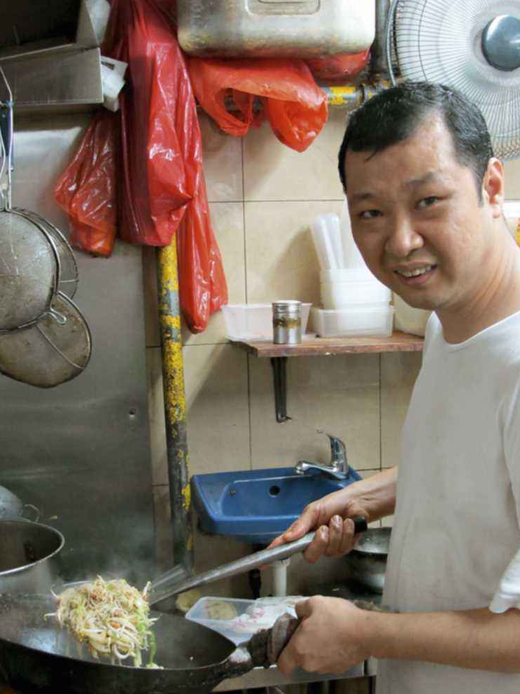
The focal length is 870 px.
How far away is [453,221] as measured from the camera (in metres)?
1.42

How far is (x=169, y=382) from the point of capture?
2.97 metres

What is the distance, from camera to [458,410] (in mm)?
1495

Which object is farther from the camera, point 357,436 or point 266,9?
point 357,436

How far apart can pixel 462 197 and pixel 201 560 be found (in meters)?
2.18

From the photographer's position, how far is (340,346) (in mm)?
2921

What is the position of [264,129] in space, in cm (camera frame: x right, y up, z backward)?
(1, 79, -325)

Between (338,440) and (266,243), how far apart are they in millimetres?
780

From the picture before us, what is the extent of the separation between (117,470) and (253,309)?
0.76 m

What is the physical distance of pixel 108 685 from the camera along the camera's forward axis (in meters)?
1.31

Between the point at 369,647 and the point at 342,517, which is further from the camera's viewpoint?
the point at 342,517

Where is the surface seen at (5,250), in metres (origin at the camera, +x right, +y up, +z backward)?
(-0.70, 0.26, -2.39)

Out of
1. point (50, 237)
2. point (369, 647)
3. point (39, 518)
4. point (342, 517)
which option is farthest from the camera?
point (39, 518)

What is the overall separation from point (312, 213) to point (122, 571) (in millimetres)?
1494

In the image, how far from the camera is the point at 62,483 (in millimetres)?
3029

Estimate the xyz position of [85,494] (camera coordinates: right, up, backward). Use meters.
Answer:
(-0.62, -0.52, -3.04)

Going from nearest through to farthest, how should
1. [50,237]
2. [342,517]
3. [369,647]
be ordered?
[369,647] < [342,517] < [50,237]

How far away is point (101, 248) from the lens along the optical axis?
2.96 m

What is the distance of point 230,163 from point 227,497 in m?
1.21

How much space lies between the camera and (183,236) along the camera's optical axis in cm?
303

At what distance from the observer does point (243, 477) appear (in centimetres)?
317

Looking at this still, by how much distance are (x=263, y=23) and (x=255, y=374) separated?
4.02ft

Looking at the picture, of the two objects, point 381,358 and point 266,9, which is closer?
point 266,9
